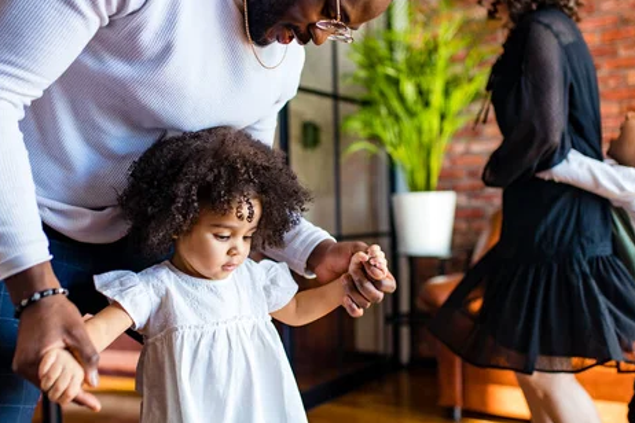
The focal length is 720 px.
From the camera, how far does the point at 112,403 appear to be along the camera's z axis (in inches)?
103

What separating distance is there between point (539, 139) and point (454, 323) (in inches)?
23.6

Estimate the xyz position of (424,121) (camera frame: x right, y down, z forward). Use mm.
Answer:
(523, -442, 3563)

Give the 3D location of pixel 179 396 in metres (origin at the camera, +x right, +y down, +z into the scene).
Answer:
(-0.21, 0.28, 1.06)

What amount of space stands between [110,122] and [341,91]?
291 centimetres

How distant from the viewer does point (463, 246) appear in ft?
13.1

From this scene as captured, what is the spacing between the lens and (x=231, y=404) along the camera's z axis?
1.09 metres

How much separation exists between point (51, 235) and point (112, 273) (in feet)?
0.34

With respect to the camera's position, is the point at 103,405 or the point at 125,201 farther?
the point at 103,405

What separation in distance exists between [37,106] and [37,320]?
346 millimetres

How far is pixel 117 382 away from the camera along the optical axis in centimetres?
259

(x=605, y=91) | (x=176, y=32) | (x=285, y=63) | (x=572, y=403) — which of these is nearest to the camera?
(x=176, y=32)

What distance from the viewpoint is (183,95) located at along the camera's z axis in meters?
1.00

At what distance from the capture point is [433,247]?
3.59m

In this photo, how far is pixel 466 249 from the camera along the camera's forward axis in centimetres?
390

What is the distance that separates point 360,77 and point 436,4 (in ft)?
2.26

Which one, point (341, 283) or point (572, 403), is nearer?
point (341, 283)

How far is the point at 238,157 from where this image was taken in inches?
42.4

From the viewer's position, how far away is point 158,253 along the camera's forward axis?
1.11m

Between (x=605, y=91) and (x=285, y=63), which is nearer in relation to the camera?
(x=285, y=63)

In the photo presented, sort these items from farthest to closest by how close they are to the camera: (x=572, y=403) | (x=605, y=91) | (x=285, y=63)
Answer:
(x=605, y=91) > (x=572, y=403) > (x=285, y=63)

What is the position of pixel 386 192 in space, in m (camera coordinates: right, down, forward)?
(0.41, -0.11, 4.24)

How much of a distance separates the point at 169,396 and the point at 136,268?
0.70 feet
